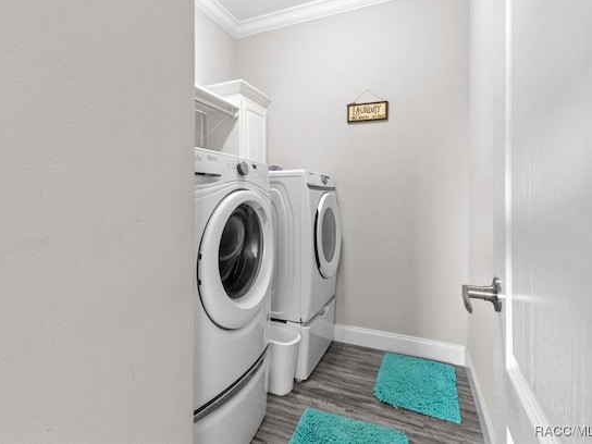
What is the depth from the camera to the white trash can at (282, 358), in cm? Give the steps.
Opposite edges: (285, 326), (274, 395)
Actual size parallel to the image plane: about 37.0 cm
Apparent size = sqrt((285 - 274)^2 + (395 - 326)^2) = 70 px
Focal length: about 320 px
Distance from the camera = focal length * actual size / apparent size = 320 * 37.0 / 70 = 169.1 cm
